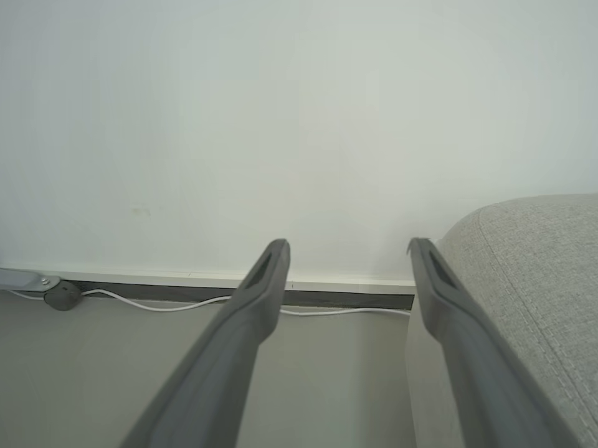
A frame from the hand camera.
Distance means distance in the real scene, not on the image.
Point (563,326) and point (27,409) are 0.632 m apart.
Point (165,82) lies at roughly 0.395 m from the camera.
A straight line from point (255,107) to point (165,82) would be 0.112 m long.
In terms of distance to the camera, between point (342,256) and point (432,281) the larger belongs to point (342,256).
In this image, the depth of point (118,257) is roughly 0.581 m.
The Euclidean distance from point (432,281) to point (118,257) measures 0.608 m.
